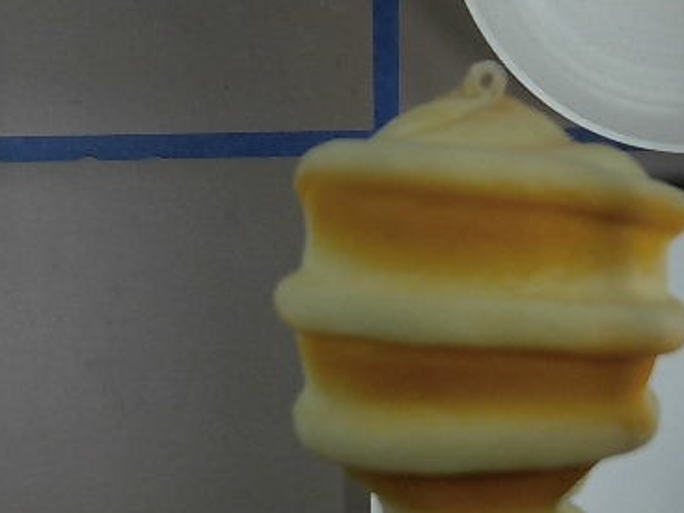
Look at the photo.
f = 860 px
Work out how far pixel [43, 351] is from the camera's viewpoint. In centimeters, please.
Its depth is about 37.0 centimeters.
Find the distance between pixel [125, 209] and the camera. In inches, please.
Estimated at 13.7 inches.
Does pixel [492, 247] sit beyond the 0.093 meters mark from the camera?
Yes
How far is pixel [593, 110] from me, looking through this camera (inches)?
Estimated at 12.3 inches.
